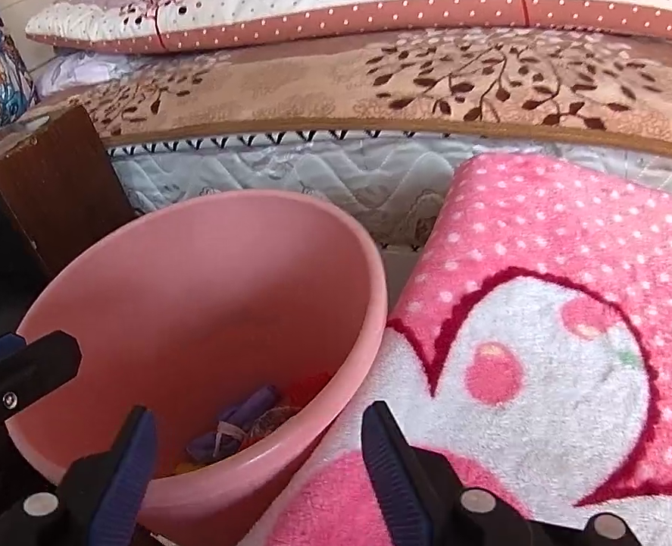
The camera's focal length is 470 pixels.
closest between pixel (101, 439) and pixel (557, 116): Pixel (101, 439).
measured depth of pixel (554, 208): 28 centimetres.
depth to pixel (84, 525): 6 centimetres.
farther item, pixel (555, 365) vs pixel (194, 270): Pixel (194, 270).
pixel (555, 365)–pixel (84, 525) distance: 21 centimetres.
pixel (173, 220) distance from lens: 32 centimetres.
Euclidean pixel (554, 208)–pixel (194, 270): 26 centimetres.
